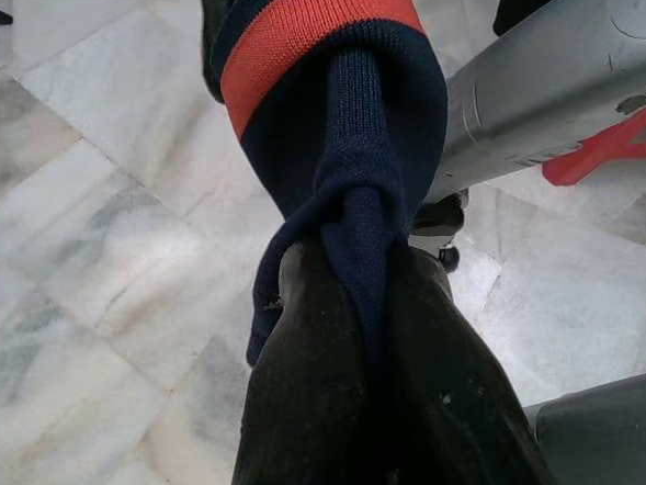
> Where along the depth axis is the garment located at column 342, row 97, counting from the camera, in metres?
0.084 metres
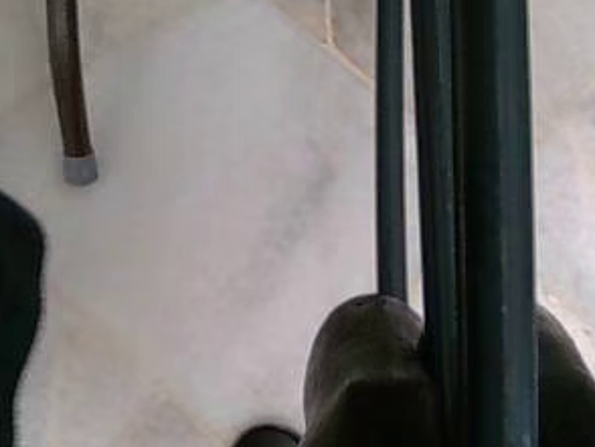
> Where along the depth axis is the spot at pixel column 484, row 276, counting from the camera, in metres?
0.060 metres
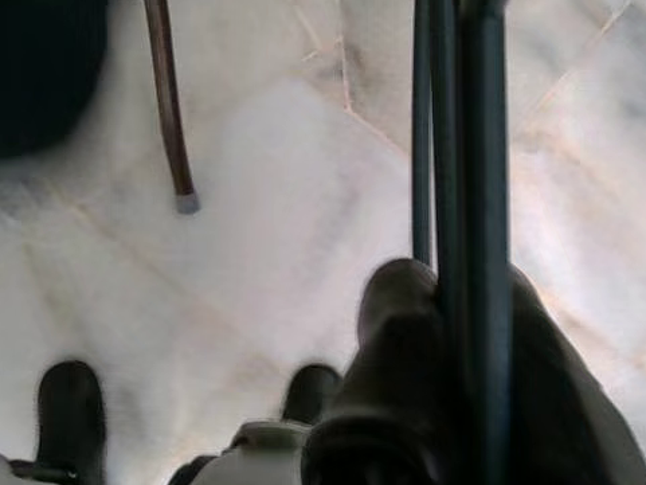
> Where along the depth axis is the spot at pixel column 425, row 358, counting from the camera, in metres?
0.066 metres
